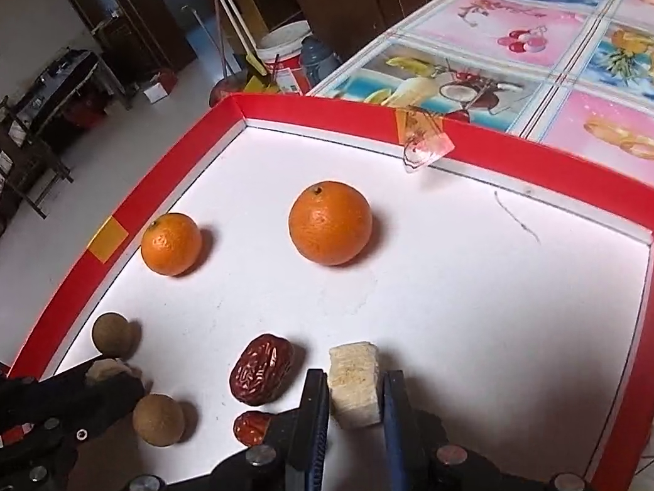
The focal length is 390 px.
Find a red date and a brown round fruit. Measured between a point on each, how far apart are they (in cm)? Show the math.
Red date: pixel (261, 370), depth ≈ 12.8 cm
Brown round fruit: pixel (159, 421), depth ≈ 12.6 cm
Gap across the image ≈ 4.7 cm
Depth gap = 12.8 - 12.6 = 0.2 cm
Total distance = √(gap across the image² + depth gap²) = √(4.7² + 0.2²) = 4.7 cm
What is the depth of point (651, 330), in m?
0.102
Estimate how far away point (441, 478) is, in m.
0.074
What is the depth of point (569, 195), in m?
0.142
